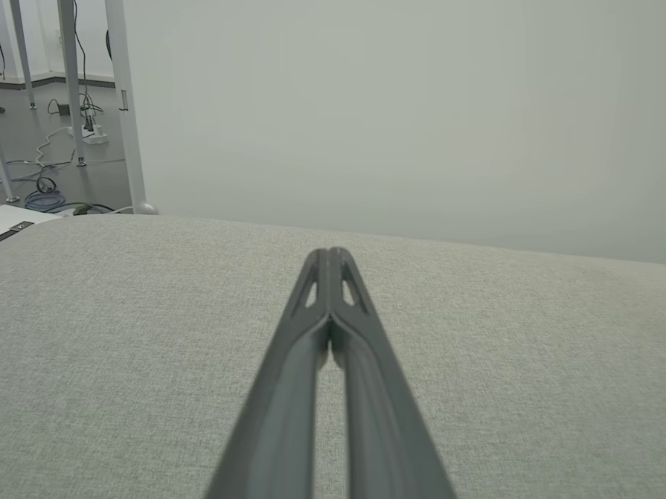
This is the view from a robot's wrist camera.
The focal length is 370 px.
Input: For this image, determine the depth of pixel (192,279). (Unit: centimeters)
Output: Looks like 33.4 centimeters.
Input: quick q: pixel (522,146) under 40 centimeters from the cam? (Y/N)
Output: N
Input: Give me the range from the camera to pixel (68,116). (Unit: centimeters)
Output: Pixel (68,116) sits about 194.7 centimeters away.
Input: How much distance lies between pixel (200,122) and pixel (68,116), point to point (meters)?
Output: Roughly 1.934 meters.
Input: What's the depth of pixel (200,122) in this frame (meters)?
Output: Approximately 0.612 meters.
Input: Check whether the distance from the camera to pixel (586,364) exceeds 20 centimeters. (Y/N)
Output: Y
